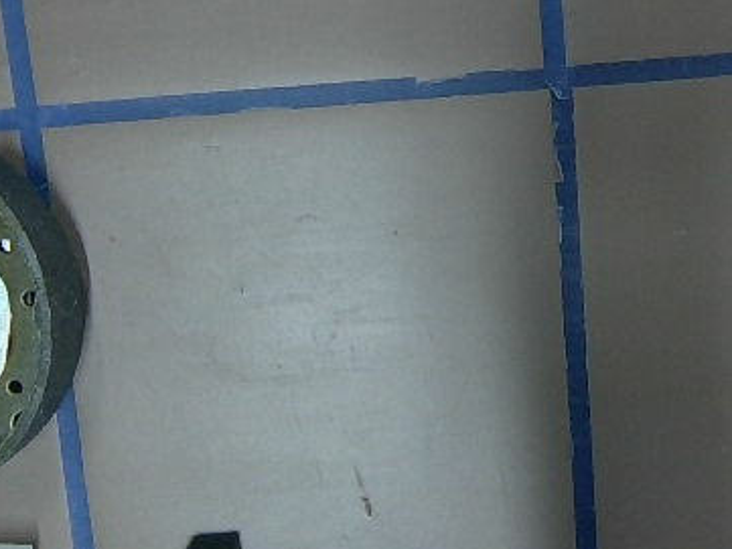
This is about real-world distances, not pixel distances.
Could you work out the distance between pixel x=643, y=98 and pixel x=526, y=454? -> 17.4 cm
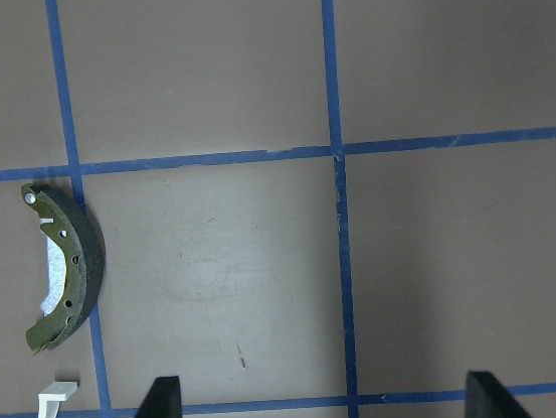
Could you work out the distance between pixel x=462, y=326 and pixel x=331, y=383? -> 13.5 cm
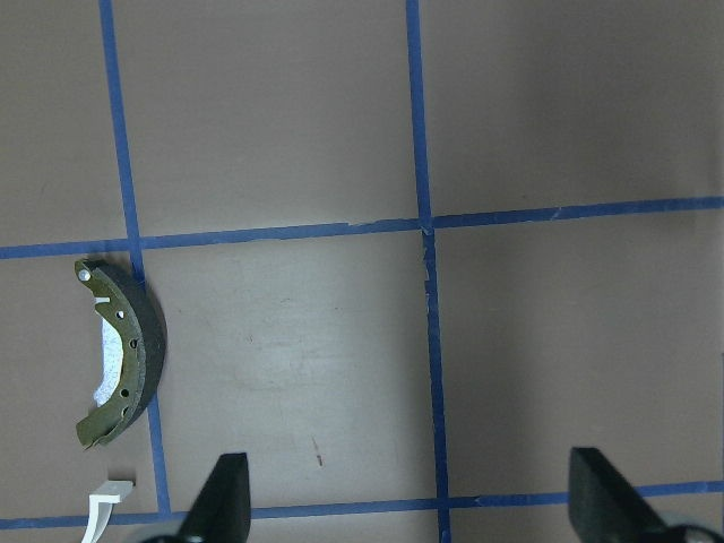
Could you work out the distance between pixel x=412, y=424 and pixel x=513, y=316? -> 12.4 cm
